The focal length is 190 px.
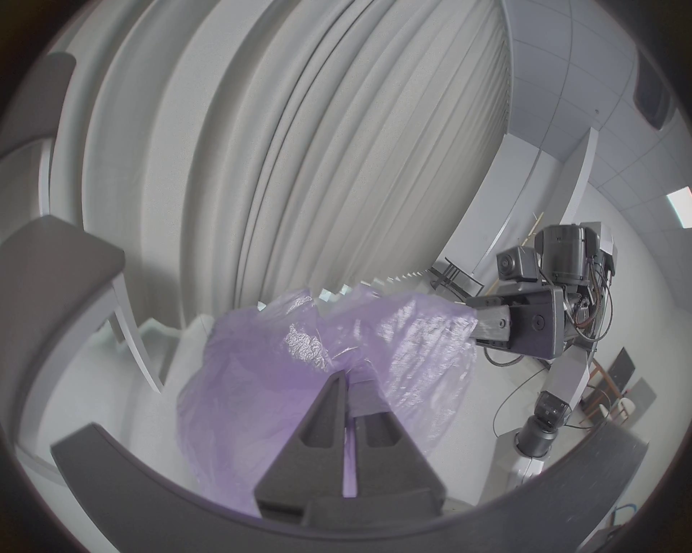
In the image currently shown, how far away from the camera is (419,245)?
1747mm

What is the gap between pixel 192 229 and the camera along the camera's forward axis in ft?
1.35

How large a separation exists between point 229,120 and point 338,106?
32.3 cm

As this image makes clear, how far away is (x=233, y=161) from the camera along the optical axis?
39.0cm

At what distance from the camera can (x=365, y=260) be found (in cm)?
116.3

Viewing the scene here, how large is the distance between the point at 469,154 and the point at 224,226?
1.87 metres

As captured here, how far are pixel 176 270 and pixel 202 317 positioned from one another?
0.952ft

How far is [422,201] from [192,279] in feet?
4.42

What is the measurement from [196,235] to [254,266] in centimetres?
20.8

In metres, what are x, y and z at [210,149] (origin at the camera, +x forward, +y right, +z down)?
(0.329, -0.321, -0.307)

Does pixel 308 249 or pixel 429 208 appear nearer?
pixel 308 249

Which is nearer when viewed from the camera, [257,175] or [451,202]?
[257,175]

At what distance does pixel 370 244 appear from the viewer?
1082 millimetres

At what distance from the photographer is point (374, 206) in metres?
0.85

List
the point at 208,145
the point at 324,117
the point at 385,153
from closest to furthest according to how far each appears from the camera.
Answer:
the point at 208,145, the point at 324,117, the point at 385,153

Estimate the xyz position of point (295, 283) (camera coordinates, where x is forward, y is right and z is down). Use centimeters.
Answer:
(89.3, -24.2, 2.6)

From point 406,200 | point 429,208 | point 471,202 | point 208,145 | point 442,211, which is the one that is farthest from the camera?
point 471,202

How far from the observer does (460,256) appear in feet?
8.37

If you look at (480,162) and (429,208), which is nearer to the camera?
(429,208)

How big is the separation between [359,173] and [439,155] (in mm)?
683

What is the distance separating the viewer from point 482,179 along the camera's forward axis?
2.10 metres

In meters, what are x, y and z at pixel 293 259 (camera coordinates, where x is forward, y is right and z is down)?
(0.722, -0.205, -0.071)

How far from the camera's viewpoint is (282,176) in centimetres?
46.4
